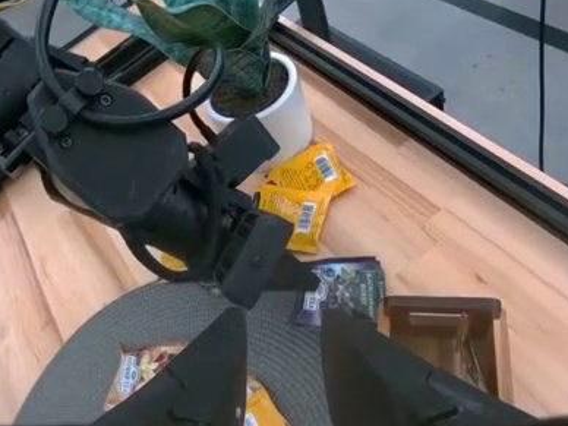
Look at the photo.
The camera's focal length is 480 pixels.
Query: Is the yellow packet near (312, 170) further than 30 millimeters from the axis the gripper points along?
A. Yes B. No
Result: A. Yes
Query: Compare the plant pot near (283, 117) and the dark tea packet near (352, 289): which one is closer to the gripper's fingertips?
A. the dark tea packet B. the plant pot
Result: A. the dark tea packet
